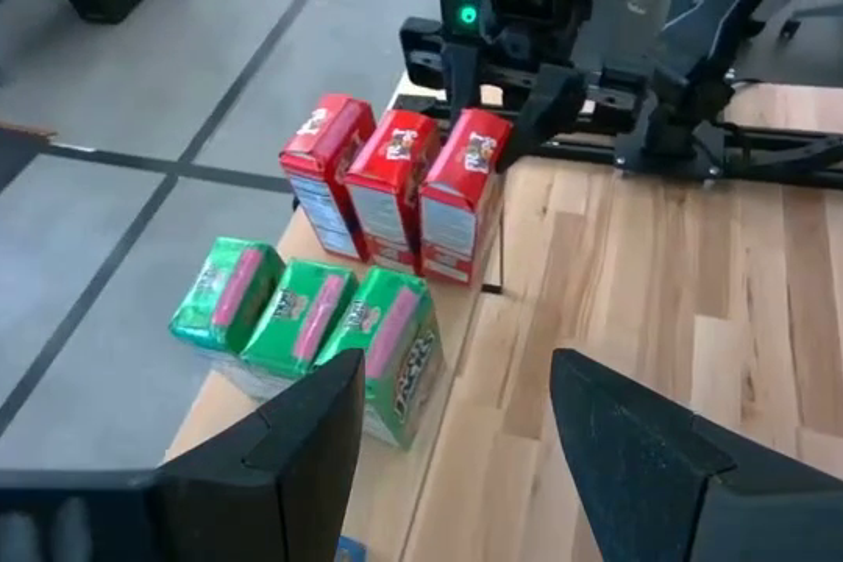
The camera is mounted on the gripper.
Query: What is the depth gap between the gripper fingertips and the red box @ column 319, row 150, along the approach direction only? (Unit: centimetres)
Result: 27.4 cm.
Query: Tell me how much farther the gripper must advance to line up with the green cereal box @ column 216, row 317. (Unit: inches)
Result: Close to 6.9 in.
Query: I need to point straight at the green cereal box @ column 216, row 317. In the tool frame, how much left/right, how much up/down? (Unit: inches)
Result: The gripper should go 5.1 in left and 2.5 in down.
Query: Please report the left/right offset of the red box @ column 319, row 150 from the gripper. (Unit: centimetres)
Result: My estimate is 8.2 cm left.
